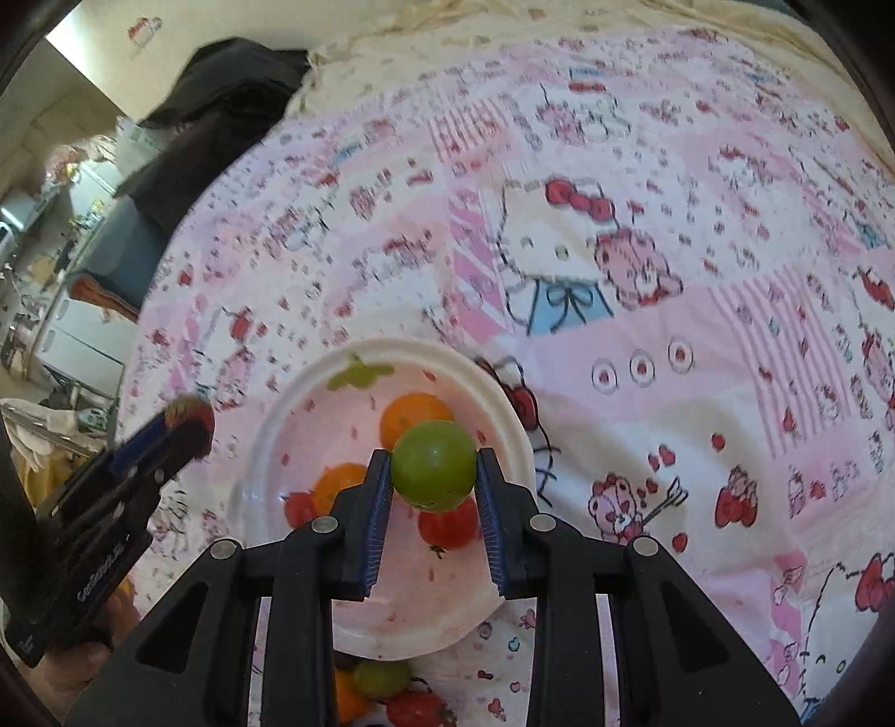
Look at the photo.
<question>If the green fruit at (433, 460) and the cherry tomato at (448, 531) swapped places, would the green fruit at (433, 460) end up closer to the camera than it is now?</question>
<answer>no</answer>
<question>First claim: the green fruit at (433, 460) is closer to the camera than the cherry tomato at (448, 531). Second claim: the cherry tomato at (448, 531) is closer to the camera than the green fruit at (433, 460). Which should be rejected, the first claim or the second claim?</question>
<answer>the second claim</answer>
